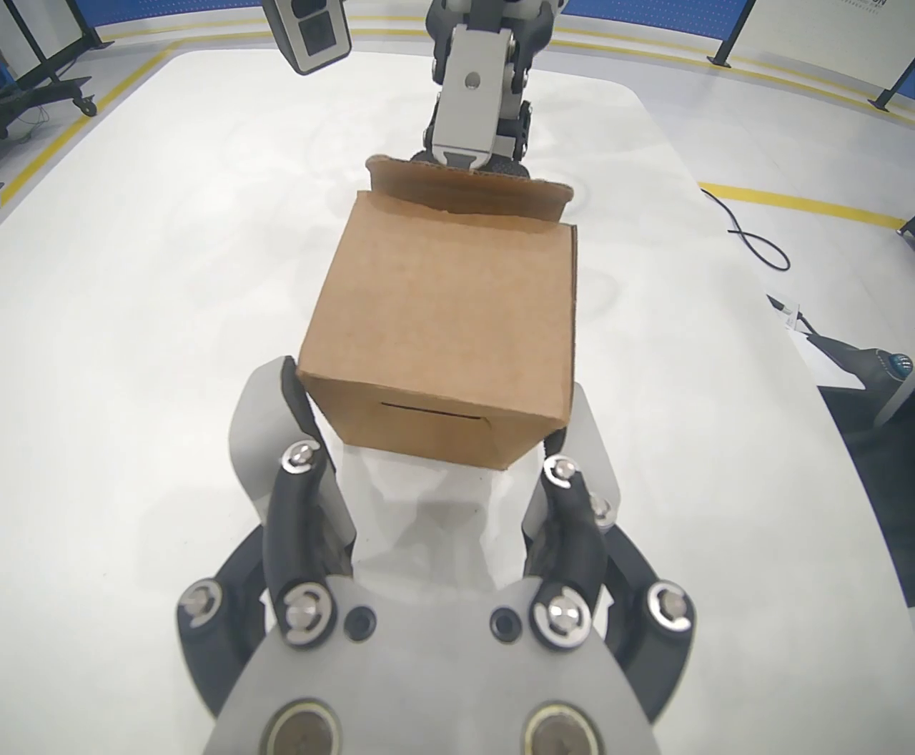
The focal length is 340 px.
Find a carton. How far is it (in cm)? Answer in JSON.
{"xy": [443, 336], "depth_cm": 10.1}
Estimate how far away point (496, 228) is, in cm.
12.0
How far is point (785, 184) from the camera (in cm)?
142.9
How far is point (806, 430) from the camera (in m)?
0.187
